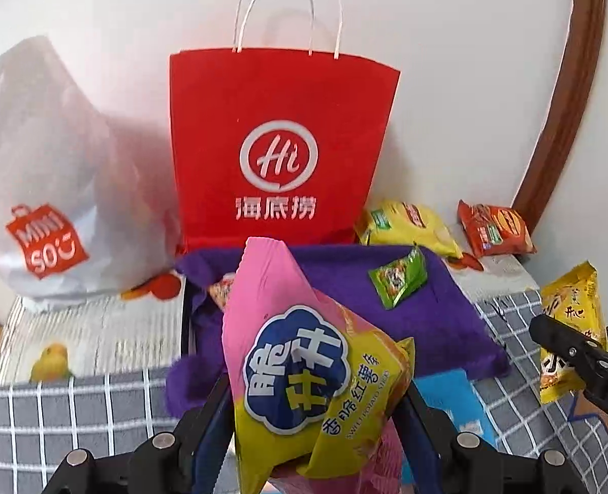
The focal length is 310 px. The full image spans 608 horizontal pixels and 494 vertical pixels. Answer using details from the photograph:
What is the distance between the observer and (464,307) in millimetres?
346

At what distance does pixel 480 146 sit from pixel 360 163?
33.5 cm

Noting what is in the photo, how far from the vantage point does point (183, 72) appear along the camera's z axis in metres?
0.25

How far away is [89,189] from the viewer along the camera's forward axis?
0.806ft

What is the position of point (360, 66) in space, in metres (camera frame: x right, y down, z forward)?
(0.053, -0.184, 0.274)

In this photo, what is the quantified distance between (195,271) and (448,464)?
1.067ft

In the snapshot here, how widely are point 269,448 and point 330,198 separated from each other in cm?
32.0

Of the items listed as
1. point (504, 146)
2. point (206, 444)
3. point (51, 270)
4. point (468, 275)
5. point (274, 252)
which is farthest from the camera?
point (504, 146)

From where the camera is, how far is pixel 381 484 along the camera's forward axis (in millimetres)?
91

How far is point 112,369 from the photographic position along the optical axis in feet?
0.86

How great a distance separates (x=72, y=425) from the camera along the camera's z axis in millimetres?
197

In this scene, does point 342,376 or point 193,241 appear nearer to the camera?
point 342,376

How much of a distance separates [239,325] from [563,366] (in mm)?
179

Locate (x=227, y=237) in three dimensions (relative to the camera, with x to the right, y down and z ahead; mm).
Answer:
(-94, -13, 379)

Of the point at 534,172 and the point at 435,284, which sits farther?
the point at 534,172

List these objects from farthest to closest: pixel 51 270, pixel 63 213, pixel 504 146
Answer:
pixel 504 146 > pixel 51 270 > pixel 63 213

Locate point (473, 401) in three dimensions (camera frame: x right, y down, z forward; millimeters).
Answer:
(149, 129, 218)

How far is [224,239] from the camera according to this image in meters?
0.38

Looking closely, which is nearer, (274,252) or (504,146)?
(274,252)

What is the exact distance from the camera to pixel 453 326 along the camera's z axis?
0.34m

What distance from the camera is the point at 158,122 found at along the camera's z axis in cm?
36.9

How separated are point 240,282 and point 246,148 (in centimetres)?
24.8

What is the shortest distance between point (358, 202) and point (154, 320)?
0.922 feet
